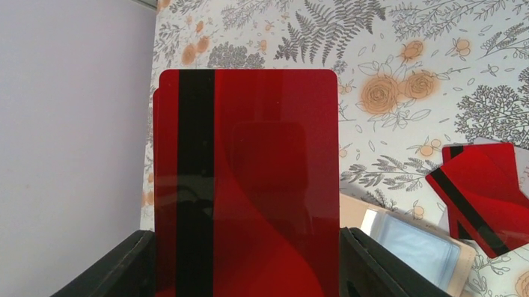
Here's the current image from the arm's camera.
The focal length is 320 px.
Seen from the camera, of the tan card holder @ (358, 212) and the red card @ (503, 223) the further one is the tan card holder.
